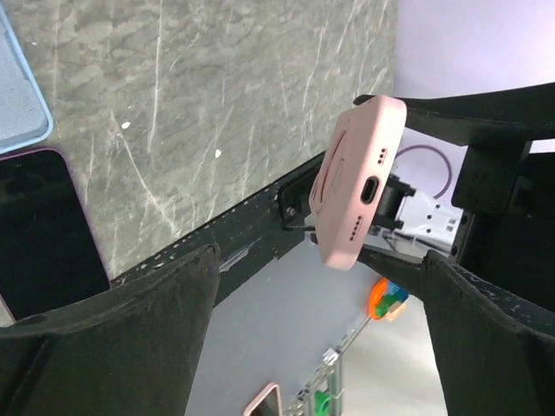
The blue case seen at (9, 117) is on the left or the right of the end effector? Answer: left
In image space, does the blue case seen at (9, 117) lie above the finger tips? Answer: yes
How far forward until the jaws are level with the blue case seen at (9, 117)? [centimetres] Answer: 12.1 cm
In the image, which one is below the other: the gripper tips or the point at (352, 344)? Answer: the point at (352, 344)
